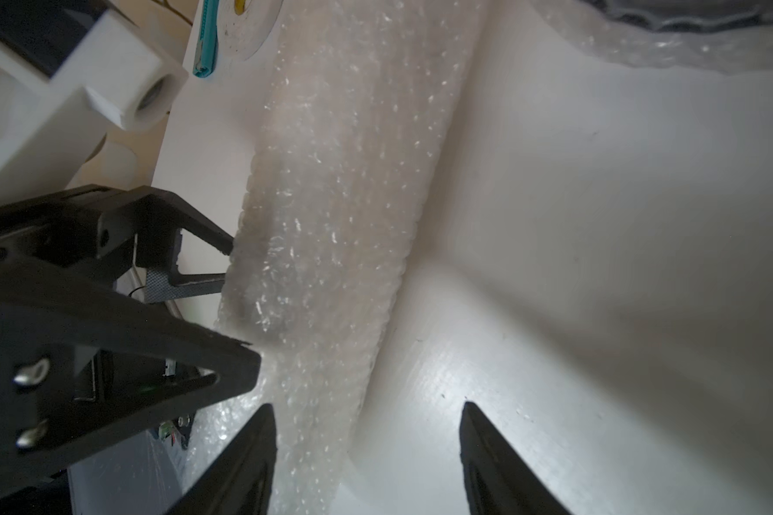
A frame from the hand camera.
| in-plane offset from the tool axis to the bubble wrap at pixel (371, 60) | 0 cm to the right; 10 cm up |
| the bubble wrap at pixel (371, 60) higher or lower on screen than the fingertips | higher |
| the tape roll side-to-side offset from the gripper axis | 13 cm to the left |
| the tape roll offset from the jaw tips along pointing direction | 32 cm |
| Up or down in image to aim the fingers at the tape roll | up |
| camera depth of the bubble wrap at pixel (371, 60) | 12 cm |
